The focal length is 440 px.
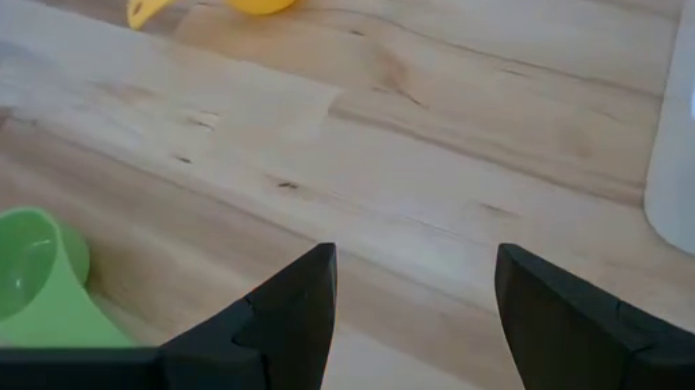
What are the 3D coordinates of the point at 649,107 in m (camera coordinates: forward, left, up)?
(0.235, -0.171, 0.049)

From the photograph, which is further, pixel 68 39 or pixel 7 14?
pixel 7 14

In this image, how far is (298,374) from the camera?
75 mm

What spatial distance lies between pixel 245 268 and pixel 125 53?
8.22 inches

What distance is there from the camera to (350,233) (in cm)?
24.8

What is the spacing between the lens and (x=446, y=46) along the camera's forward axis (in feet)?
0.93

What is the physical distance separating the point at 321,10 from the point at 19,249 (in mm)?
248

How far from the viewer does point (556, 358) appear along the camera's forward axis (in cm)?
7.4

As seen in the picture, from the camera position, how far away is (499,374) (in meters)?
0.20

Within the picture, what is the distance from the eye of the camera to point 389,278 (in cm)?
23.2

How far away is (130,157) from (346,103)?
0.15 meters

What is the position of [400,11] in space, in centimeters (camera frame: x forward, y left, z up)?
(30.4, -3.7, 12.8)

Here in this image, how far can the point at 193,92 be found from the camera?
1.033 ft

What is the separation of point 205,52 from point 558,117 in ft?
0.81

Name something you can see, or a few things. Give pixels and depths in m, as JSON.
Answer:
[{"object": "green cup", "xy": [12, 274], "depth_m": 0.274}]

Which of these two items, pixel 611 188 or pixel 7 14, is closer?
pixel 611 188

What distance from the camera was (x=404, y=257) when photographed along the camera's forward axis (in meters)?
0.23

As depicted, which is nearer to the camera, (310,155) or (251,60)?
(310,155)
